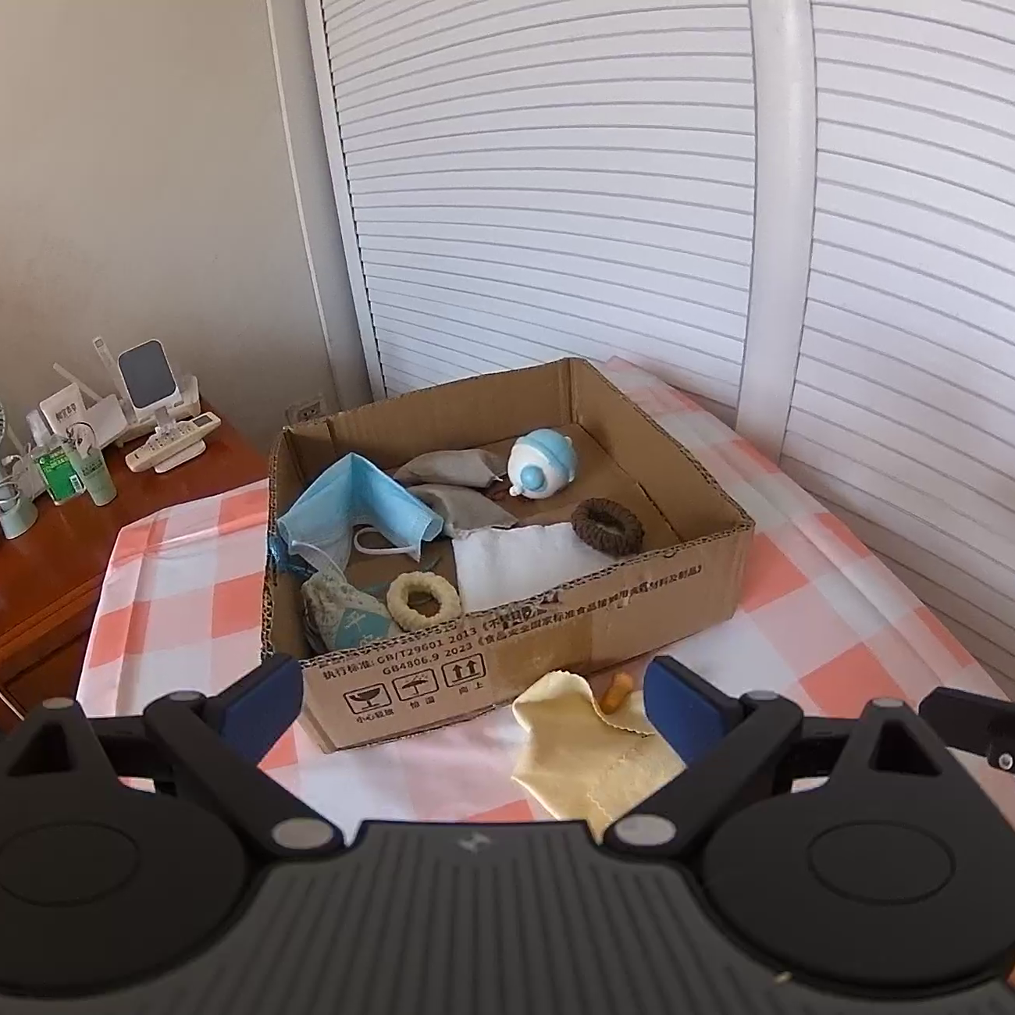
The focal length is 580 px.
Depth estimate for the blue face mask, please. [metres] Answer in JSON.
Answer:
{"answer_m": 0.389}
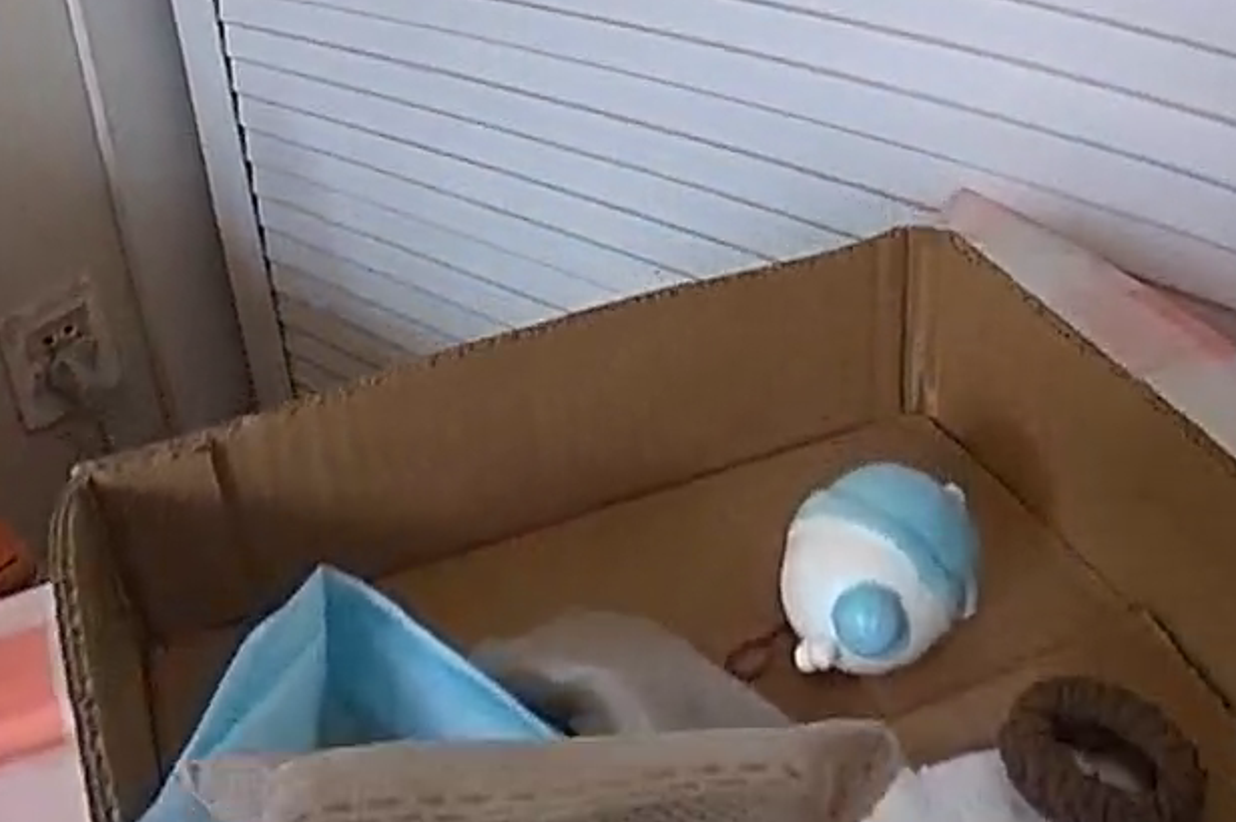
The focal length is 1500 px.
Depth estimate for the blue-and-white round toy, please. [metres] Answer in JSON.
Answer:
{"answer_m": 0.338}
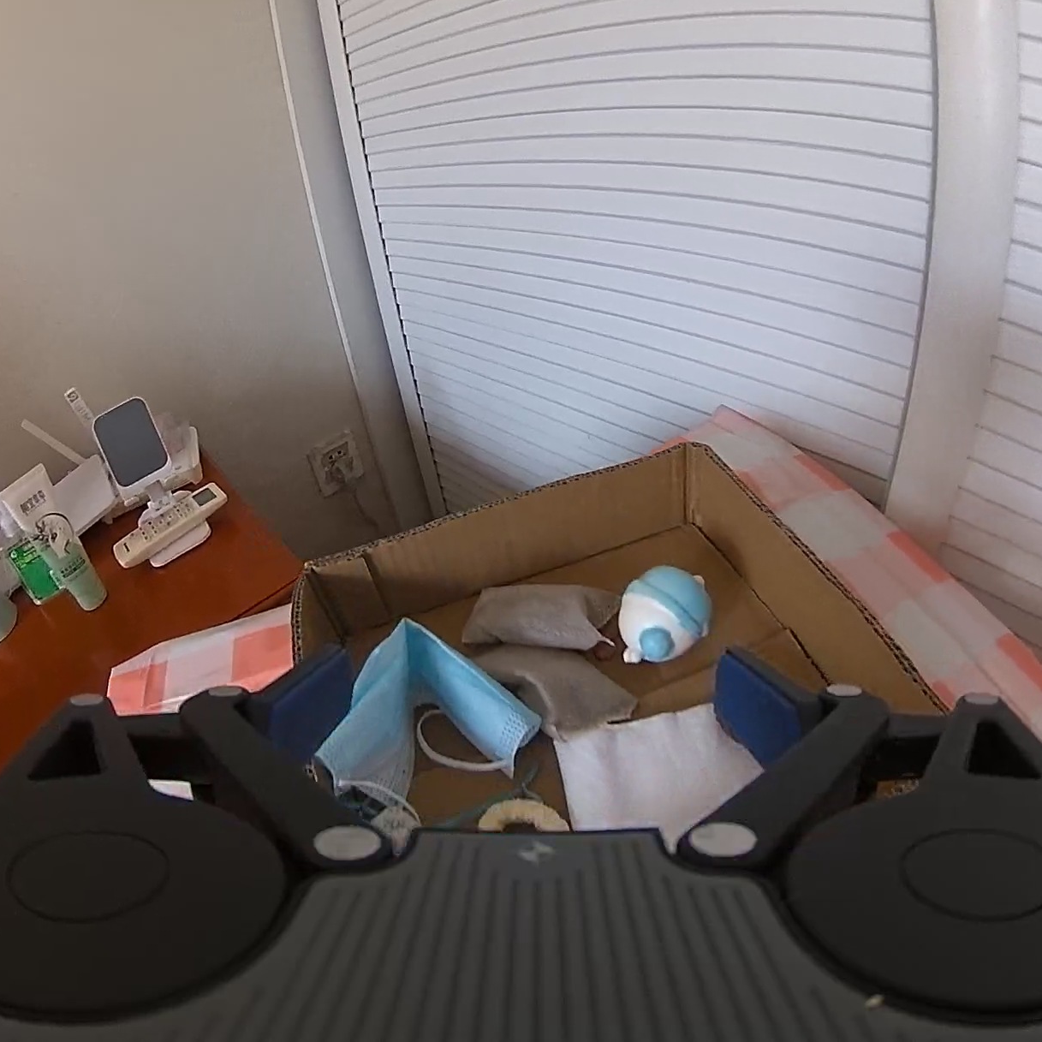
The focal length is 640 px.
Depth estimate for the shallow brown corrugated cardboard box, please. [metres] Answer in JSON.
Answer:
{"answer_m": 0.413}
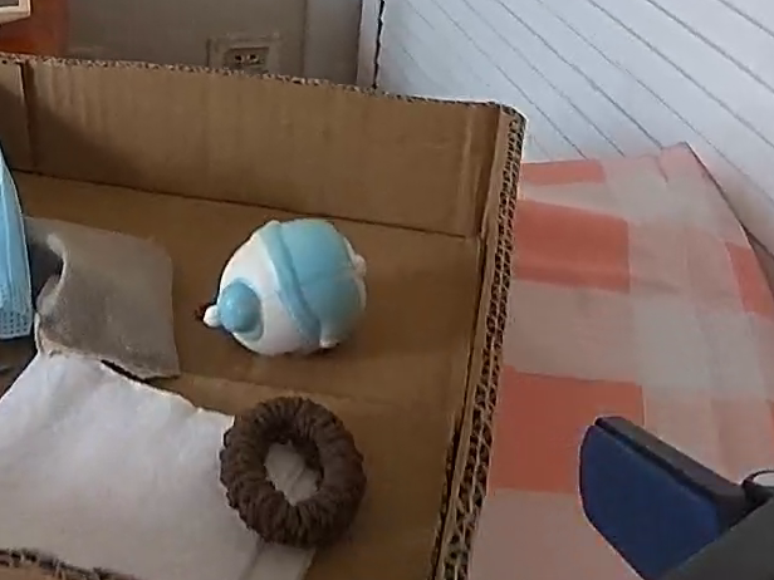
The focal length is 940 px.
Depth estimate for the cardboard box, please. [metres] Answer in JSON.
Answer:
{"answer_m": 0.412}
